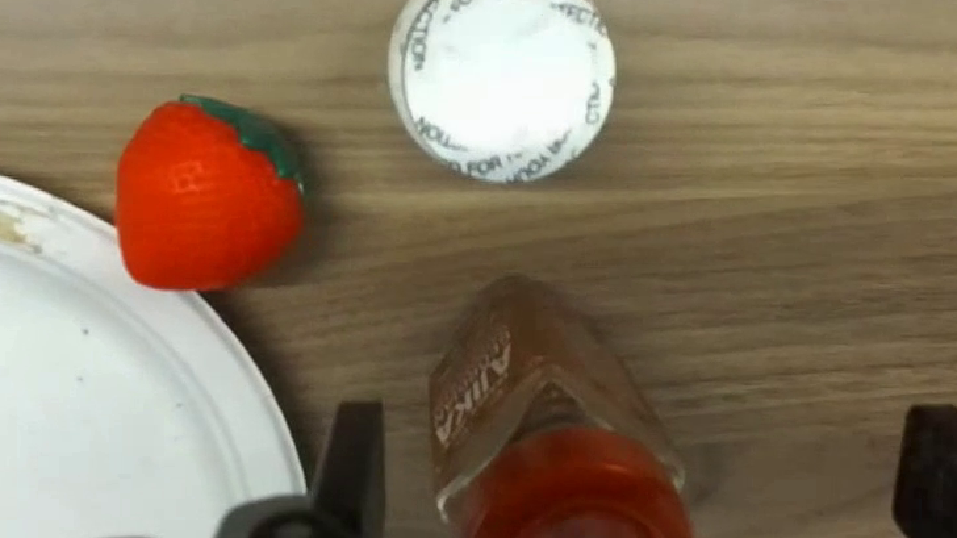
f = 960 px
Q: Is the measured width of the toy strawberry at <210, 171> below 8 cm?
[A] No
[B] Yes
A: [B]
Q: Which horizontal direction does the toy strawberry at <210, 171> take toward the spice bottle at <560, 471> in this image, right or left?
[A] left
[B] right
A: [B]
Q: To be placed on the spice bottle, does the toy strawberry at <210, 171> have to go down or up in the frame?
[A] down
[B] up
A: [A]
